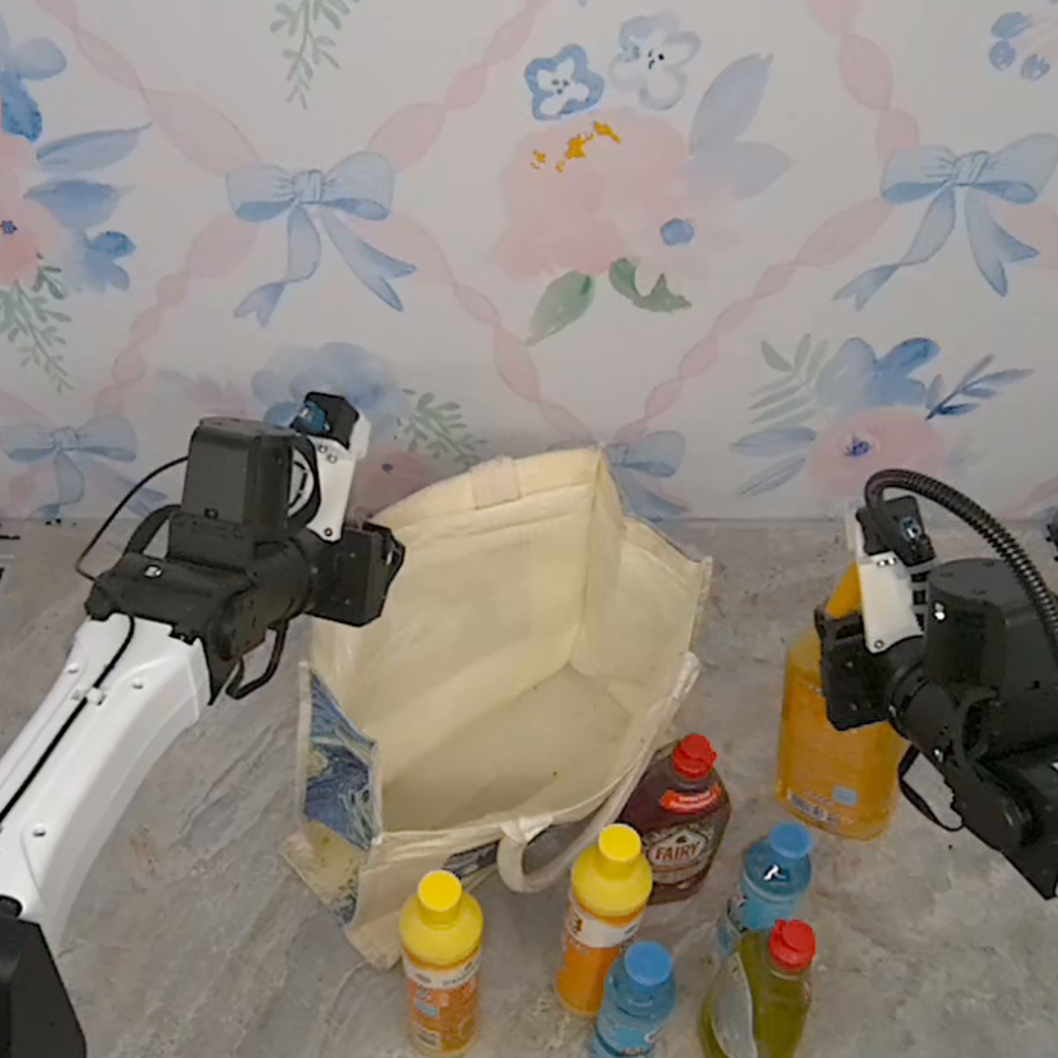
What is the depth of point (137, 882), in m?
0.973
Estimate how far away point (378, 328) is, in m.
1.078
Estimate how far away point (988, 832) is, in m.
0.593
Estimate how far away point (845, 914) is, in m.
0.963
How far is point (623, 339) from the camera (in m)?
1.095
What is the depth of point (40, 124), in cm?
93.6
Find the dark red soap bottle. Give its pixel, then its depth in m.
(680, 822), 0.872 m
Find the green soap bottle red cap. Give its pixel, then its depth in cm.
(755, 1012), 78.2 cm
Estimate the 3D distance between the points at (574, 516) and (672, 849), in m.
0.276
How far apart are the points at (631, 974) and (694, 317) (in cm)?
63.0
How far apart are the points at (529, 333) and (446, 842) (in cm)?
55.1
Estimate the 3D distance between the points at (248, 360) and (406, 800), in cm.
45.2
